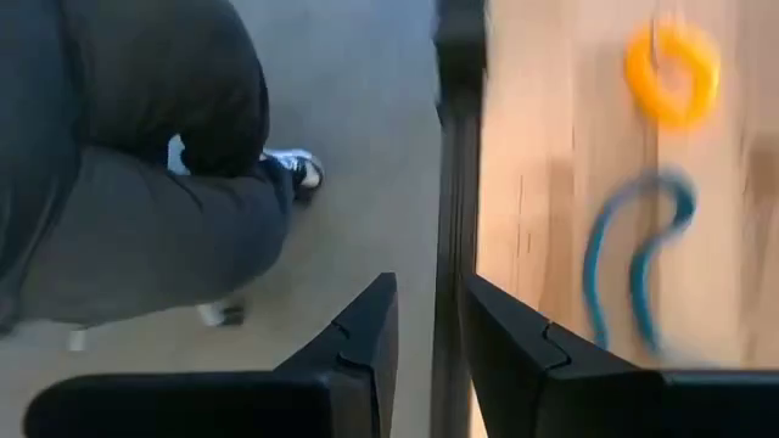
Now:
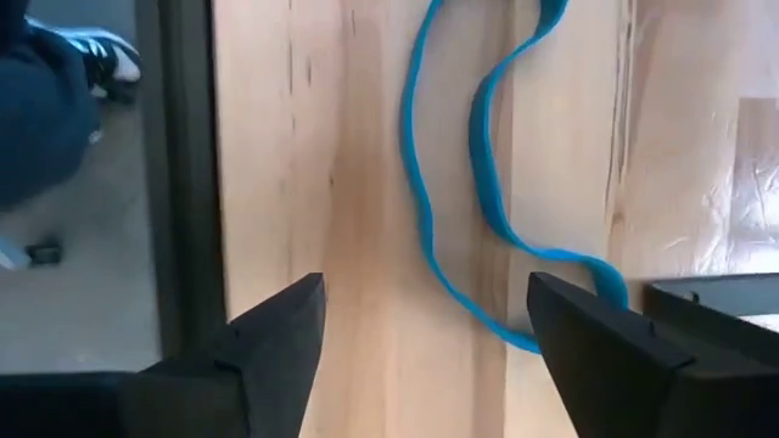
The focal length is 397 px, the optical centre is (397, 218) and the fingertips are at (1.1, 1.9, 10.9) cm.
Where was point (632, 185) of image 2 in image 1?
[757, 326]
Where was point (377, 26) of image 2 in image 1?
[570, 217]
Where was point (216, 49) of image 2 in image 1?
[477, 230]
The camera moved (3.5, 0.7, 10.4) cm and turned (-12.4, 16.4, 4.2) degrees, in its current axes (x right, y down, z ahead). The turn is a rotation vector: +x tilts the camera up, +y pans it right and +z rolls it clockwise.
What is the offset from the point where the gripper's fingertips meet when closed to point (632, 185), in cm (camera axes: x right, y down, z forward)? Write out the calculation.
In image 1: (757, 326)
Lens distortion: too large to triangulate
Estimated depth ≈ 14.3 cm
Right of the camera = (x - centre x) · depth / focal length = (632 - 397) · 14.3 / 397 = 8.5 cm
Down from the camera = (y - centre y) · depth / focal length = (185 - 218) · 14.3 / 397 = -1.2 cm
From the fingertips = (right, down, depth) - fingertips = (8.5, -1.2, 14.3) - (1.1, 1.9, 10.9) = (7.4, -3.1, 3.4) cm
Between the fingers? no
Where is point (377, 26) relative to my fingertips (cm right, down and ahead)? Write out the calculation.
In image 1: (570, 217)
Lens distortion: small
With the camera's turn undone = (570, 217) rotated by (12.4, -16.4, -4.2) degrees = (446, 125)
Disparity in y = 125 - 26 = 99 px
Pixels from centre = 125 - 218 = -93 px
Depth = (focal length · move down - pixels from centre · move ahead) / disparity = (397 · 0.7 - (-93) · 10.4) / 99 = (277.9 - (-967.2)) / 99 = 1245.1 / 99 = 12.6 cm
Right of the camera = (x - centre x) · depth / focal length = (377 - 397) · 12.6 / 397 = -0.6 cm
Down from the camera = (y - centre y) · depth / focal length = (26 - 218) · 12.6 / 397 = -6.1 cm
From the fingertips = (right, down, depth) - fingertips = (-0.6, -6.1, 12.6) - (1.1, 1.9, 10.9) = (-1.7, -8.0, 1.7) cm
Between the fingers? no
